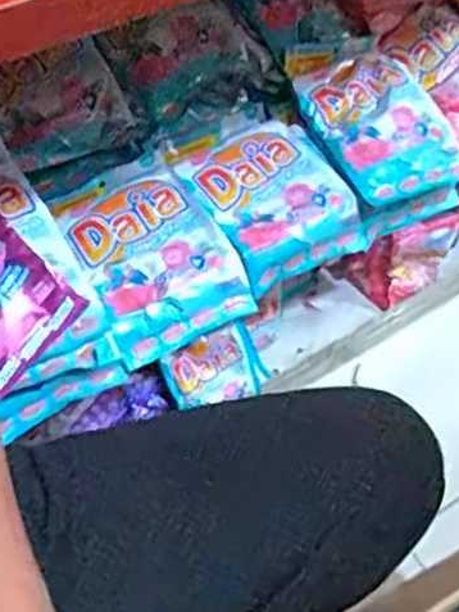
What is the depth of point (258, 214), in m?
0.788
